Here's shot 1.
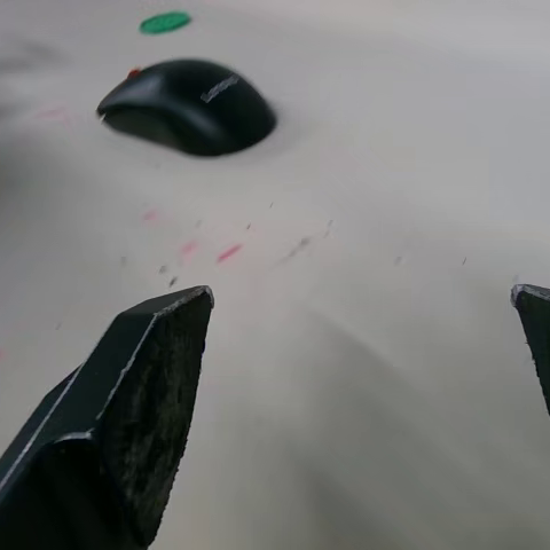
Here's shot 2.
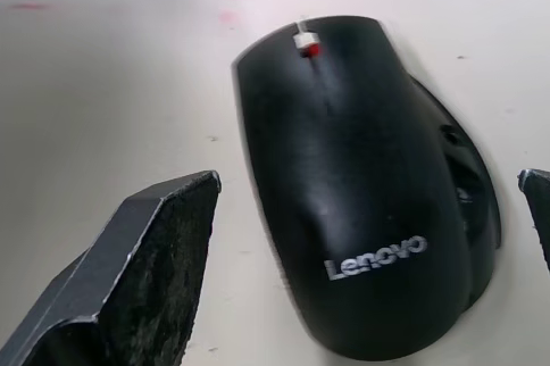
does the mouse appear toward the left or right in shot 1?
Left.
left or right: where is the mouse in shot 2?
Right.
